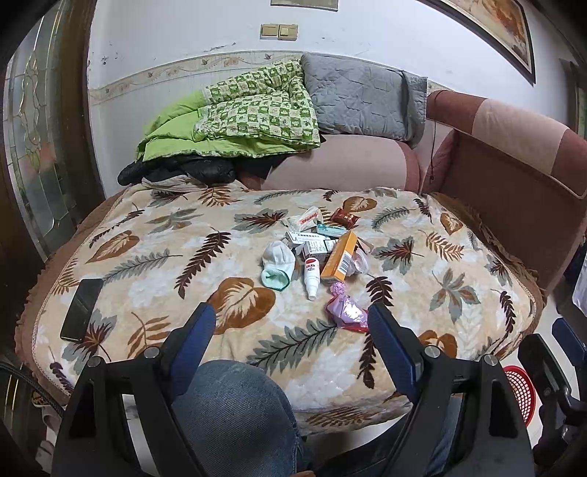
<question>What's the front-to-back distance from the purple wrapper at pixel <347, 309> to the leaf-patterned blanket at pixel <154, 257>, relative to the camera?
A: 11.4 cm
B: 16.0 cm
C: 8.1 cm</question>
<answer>A</answer>
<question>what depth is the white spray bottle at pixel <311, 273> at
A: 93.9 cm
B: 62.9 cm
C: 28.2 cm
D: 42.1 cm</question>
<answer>D</answer>
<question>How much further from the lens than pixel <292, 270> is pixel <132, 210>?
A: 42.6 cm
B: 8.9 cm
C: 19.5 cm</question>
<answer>C</answer>
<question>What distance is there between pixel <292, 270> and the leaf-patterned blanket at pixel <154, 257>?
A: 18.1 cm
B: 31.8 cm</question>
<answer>B</answer>
